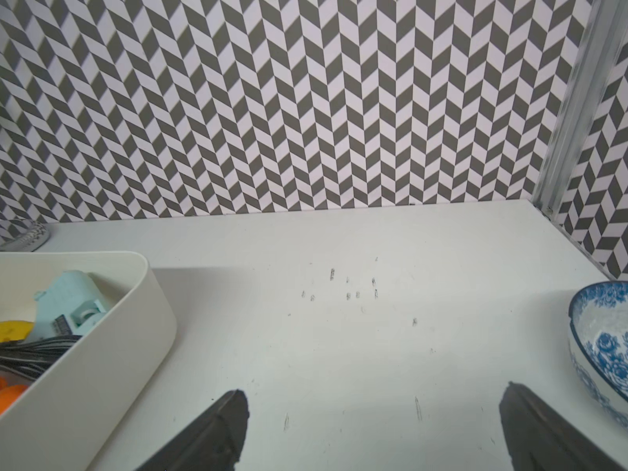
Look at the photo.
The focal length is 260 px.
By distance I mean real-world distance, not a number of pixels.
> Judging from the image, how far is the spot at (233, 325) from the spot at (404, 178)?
33.5 centimeters.
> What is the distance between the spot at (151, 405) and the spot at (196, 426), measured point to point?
19.5 centimeters.
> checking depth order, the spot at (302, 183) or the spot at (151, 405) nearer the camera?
The spot at (151, 405).
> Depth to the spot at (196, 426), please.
7.4 centimeters.
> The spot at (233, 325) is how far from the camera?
27.8 centimeters.
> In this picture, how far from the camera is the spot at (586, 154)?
35.0 centimeters.
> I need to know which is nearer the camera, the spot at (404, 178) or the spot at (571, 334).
The spot at (571, 334).
